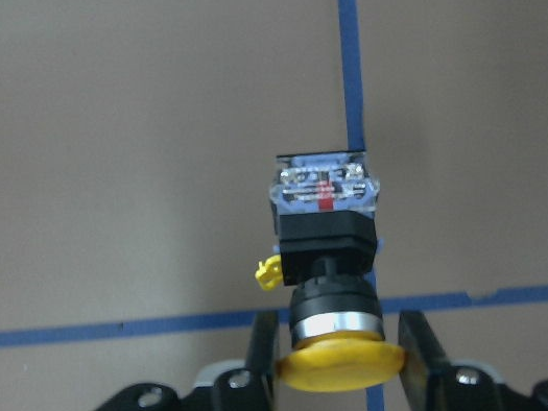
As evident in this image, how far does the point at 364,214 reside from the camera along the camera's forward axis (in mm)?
159

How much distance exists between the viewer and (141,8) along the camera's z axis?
0.906 ft

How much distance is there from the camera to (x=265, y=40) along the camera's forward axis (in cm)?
26.7

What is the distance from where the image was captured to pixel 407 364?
140mm

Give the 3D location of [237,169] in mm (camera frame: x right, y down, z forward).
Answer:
(-19, -19, 262)

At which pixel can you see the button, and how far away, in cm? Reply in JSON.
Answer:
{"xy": [325, 223], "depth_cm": 15.4}

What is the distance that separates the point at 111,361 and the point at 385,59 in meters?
0.214

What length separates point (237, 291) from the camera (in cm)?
25.4

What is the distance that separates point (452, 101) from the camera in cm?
25.3

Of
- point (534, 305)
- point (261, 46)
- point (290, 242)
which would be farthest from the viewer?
point (261, 46)

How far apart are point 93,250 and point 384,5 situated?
204 millimetres

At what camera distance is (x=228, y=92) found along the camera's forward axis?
0.266m

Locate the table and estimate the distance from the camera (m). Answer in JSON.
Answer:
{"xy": [120, 128], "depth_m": 0.271}

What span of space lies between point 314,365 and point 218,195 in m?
0.146

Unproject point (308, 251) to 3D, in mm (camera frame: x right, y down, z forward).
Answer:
(11, 14, 150)

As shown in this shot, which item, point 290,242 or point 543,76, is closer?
point 290,242

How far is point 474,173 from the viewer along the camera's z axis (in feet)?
0.815

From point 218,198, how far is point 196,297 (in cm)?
5.3

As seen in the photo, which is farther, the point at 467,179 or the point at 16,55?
the point at 16,55
